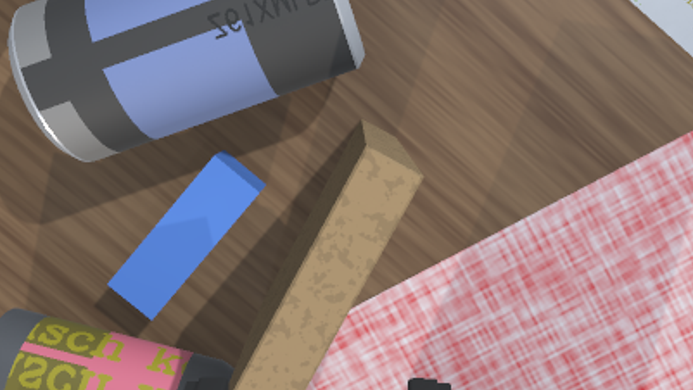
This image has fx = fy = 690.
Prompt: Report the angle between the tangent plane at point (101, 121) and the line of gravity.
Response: 51 degrees.

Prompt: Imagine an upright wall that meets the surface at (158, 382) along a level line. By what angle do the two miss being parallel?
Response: 42 degrees.

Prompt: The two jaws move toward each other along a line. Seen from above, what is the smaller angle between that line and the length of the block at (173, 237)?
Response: 49 degrees.

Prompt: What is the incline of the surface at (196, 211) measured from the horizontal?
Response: 0 degrees.

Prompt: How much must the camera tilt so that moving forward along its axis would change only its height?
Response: 10 degrees.

